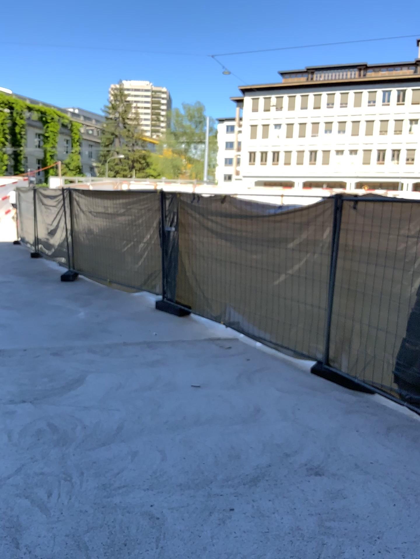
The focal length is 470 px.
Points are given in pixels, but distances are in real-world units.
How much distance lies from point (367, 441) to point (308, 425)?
1.45 feet

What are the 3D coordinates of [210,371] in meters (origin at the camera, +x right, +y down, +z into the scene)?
(-0.01, 0.97, 4.91)

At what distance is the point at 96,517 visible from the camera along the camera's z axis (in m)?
2.41

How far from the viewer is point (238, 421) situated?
366cm

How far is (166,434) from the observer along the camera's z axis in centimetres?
338

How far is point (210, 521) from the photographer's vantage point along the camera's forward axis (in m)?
2.41

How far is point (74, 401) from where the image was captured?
3930 millimetres

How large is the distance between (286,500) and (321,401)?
5.35 ft

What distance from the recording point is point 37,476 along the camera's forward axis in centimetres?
277

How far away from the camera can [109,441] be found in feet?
10.6

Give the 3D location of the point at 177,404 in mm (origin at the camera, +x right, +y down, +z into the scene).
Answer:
(-284, 1065, 3975)

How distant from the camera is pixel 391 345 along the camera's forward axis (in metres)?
4.45

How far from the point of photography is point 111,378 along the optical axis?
4.57 metres

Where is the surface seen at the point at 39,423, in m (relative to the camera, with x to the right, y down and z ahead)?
(-1.27, 1.08, 3.49)

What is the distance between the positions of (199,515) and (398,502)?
114 centimetres
